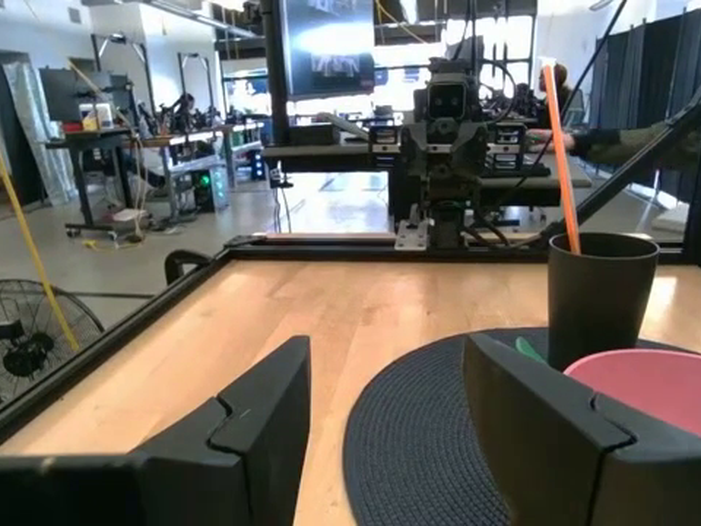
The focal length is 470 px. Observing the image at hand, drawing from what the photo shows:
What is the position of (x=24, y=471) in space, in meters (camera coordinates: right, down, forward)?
(-0.025, 0.016, 0.035)

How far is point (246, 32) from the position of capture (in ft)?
17.61

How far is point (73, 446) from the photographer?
0.36 meters

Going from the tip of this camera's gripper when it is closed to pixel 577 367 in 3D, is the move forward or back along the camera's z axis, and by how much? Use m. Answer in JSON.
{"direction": "forward", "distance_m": 0.202}

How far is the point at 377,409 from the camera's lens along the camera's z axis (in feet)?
1.30

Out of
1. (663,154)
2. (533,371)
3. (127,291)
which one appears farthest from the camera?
(127,291)

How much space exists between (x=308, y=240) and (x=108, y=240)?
407.0cm

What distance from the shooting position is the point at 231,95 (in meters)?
5.45

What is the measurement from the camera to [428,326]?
1.791ft

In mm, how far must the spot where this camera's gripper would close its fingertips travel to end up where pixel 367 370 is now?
360

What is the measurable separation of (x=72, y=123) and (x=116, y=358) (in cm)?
438.9

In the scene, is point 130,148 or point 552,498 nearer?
point 552,498

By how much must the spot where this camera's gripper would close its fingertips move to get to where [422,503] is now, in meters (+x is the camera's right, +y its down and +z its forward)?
(0.038, 0.134, 0.191)

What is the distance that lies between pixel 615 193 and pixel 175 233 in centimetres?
422.3

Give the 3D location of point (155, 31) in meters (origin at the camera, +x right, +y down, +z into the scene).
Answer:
(-2.211, -2.620, 5.288)

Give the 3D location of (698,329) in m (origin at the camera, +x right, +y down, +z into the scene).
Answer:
(0.376, 0.072, 0.514)

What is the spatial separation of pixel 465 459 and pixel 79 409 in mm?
330

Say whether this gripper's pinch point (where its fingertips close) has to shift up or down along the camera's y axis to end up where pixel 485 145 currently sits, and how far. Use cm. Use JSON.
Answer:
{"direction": "up", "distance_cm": 15.6}

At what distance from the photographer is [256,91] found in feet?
17.91

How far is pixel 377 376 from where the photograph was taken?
0.45 meters

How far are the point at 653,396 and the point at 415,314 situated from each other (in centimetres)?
28.6

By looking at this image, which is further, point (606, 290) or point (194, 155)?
point (194, 155)

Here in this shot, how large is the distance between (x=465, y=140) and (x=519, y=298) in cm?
21.4

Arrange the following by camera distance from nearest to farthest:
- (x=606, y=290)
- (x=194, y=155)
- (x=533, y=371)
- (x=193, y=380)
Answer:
1. (x=533, y=371)
2. (x=606, y=290)
3. (x=193, y=380)
4. (x=194, y=155)

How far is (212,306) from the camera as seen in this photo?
625 mm

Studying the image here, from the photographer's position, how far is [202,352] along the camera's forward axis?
503 millimetres

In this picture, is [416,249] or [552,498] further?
[416,249]
